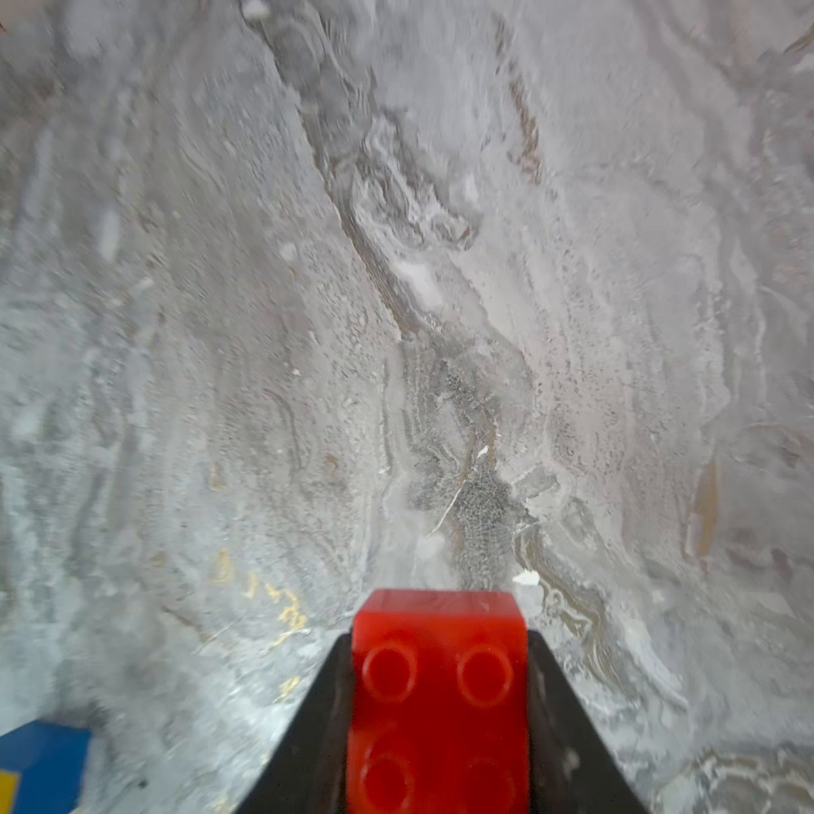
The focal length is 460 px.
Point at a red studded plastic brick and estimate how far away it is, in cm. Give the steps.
Location: (438, 646)
Opposite edges: (354, 702), (525, 702)
Apparent span = 525 - 354 = 171 px
True span: about 2.9 cm
Depth = focal length * true span / apparent span = 460 * 2.9 / 171 = 7.8 cm
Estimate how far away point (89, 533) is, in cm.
23.9
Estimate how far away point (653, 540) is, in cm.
22.7
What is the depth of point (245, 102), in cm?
29.5
